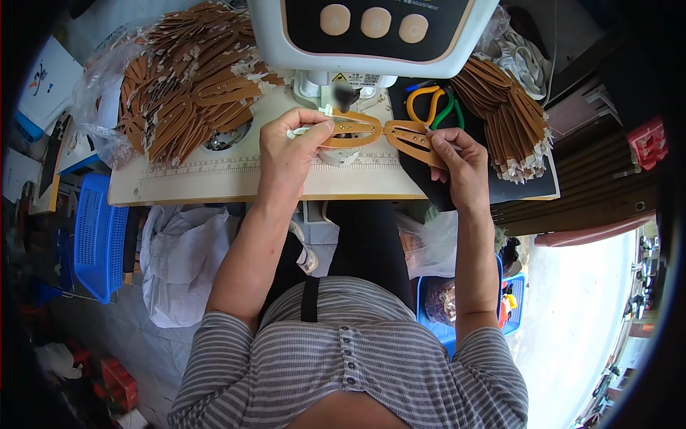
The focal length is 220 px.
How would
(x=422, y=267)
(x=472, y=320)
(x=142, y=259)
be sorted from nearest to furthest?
(x=472, y=320), (x=142, y=259), (x=422, y=267)

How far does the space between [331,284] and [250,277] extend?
19.2 centimetres

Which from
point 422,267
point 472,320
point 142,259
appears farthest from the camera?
point 422,267

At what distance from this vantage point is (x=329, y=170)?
11.36 inches

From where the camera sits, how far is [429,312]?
884 mm

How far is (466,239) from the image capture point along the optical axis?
274 millimetres

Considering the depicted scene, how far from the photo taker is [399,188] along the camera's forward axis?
0.296 metres

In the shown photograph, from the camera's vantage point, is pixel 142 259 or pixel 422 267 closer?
pixel 142 259

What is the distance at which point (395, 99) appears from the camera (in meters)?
0.310

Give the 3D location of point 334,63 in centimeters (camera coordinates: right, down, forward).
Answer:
(-0.2, -6.6, 8.3)

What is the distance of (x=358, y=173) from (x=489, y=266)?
0.237m

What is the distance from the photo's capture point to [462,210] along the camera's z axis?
26.0 cm

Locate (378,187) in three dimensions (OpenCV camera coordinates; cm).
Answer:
(5.4, -3.0, 29.4)

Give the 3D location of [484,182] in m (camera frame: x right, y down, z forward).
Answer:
(0.181, -0.034, 0.227)

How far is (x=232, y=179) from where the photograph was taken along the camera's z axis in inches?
11.15

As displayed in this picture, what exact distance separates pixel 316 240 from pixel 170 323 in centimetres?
72.1

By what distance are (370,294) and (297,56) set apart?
387mm

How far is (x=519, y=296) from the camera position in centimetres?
109.4

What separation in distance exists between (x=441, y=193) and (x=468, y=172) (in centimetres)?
6.6

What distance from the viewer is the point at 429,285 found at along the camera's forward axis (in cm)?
93.6

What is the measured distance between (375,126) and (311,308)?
0.278m
